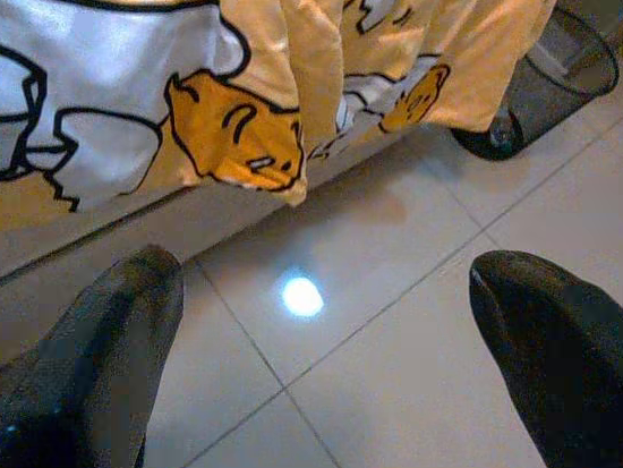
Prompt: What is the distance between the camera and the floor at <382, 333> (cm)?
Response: 78.0

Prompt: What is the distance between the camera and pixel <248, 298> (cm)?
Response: 74.4

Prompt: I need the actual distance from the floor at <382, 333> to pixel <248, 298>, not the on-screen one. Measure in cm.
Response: 23.1

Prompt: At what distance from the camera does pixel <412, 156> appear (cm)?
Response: 91.5

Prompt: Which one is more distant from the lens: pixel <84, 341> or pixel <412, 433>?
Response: pixel <412, 433>

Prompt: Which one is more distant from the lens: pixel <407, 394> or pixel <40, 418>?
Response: pixel <407, 394>

